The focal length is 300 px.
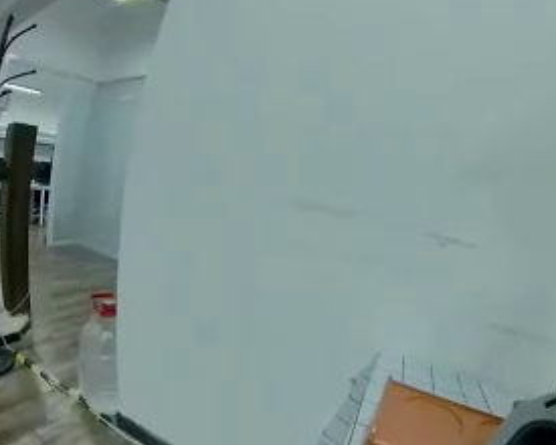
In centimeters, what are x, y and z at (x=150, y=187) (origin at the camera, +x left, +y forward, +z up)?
(40.6, 99.4, 12.4)

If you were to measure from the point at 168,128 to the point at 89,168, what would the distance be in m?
4.170

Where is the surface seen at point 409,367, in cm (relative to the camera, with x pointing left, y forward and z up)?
(-28.8, 57.5, -30.9)

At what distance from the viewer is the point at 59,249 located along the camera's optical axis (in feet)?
13.494

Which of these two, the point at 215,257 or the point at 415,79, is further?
the point at 215,257

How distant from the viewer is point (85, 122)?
4393 millimetres

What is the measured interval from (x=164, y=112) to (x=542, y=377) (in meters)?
1.281

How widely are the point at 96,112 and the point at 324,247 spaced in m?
4.859

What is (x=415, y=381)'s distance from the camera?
1.690 feet

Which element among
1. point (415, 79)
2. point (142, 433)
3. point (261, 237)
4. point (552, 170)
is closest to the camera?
point (552, 170)

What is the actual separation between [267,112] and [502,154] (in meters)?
0.569

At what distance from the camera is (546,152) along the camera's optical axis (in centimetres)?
53.3

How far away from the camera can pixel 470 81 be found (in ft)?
2.013

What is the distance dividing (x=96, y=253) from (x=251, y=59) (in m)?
4.293

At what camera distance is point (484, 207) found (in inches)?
23.00

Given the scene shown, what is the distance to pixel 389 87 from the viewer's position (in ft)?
2.267

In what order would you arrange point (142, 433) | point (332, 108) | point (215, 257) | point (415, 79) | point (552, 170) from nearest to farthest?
point (552, 170), point (415, 79), point (332, 108), point (215, 257), point (142, 433)

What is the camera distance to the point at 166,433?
980 mm

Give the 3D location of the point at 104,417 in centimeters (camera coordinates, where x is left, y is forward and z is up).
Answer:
(85.0, 115.2, -84.1)

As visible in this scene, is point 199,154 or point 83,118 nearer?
point 199,154

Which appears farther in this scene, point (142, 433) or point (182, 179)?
point (142, 433)

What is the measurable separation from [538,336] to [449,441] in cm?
47.4

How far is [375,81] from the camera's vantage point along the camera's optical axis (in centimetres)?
70.6
